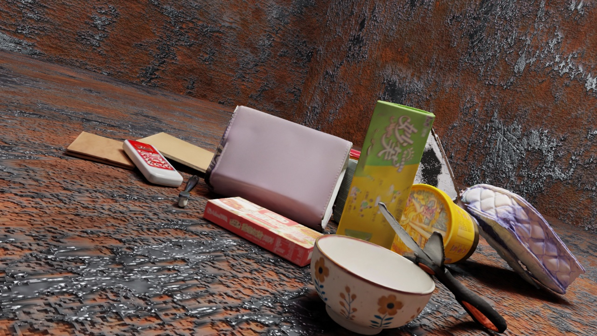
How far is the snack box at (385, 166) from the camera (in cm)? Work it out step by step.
Edges: (406, 106), (363, 240)
Actual size ≈ 18.6 cm
Size in the image = √((406 - 363)² + (240 - 106)²) = 141 px
Focal length ≈ 430 px
Distance = focal length × actual size / size in the image = 430 × 18.6 / 141 = 56.7 cm
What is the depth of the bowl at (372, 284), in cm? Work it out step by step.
Edges: (313, 284), (435, 284)
Actual size ≈ 11.3 cm
Size in the image = 435 - 313 = 122 px
Distance = focal length × actual size / size in the image = 430 × 11.3 / 122 = 39.8 cm
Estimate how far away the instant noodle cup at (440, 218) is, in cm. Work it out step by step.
Edges: (398, 221), (478, 241)
Actual size ≈ 12.7 cm
Size in the image = √((478 - 398)² + (241 - 221)²) = 82 px
Distance = focal length × actual size / size in the image = 430 × 12.7 / 82 = 66.6 cm
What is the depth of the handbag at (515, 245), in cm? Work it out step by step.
Edges: (471, 186), (570, 284)
Actual size ≈ 22.9 cm
Size in the image = √((570 - 471)² + (284 - 186)²) = 139 px
Distance = focal length × actual size / size in the image = 430 × 22.9 / 139 = 70.8 cm
